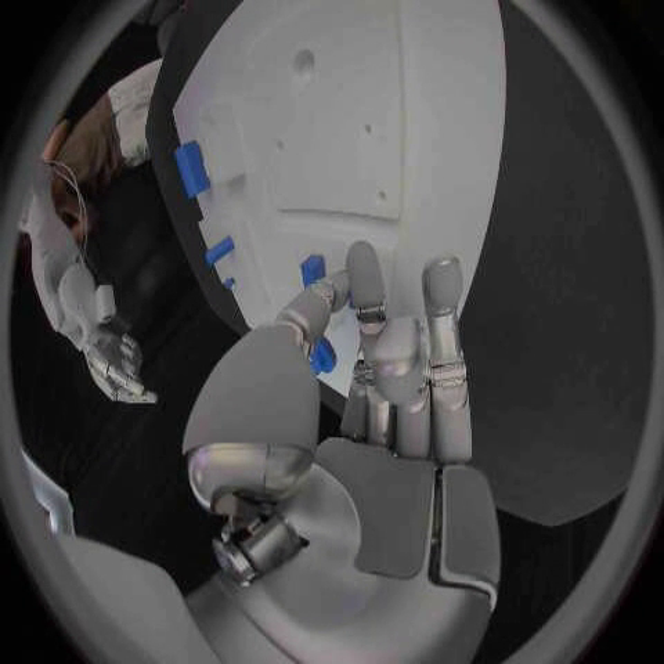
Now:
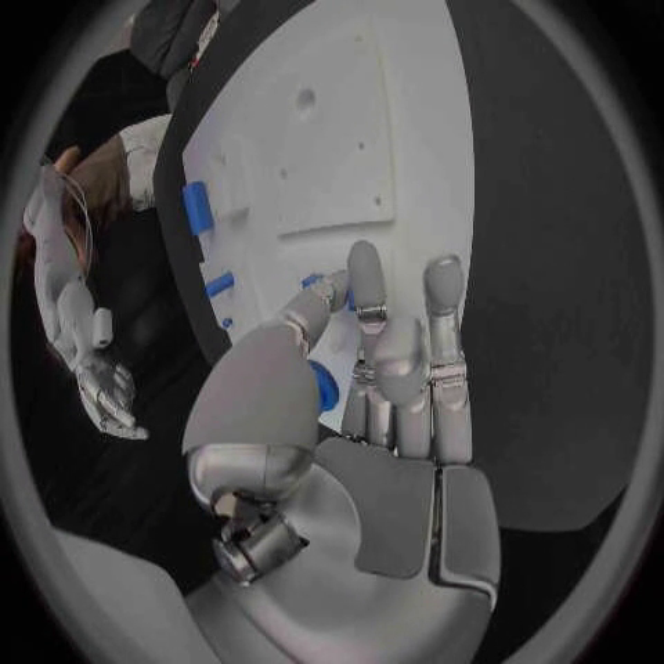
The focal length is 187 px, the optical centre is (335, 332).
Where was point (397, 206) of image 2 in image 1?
[404, 204]
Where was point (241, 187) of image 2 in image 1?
[236, 154]
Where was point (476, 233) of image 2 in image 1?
[487, 248]
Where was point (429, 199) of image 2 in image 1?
[441, 203]
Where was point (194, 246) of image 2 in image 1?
[192, 206]
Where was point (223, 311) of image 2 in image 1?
[225, 272]
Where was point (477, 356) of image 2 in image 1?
[469, 358]
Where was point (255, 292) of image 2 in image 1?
[256, 258]
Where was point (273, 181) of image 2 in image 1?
[269, 153]
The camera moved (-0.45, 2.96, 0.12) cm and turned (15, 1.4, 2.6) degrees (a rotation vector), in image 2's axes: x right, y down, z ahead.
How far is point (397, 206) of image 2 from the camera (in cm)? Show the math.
In image 1: (404, 204)
Lens distortion: too large to triangulate
Estimated depth ≈ 10.7 cm
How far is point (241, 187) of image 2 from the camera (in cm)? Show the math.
In image 1: (236, 154)
Lens distortion: too large to triangulate
Estimated depth ≈ 16.3 cm
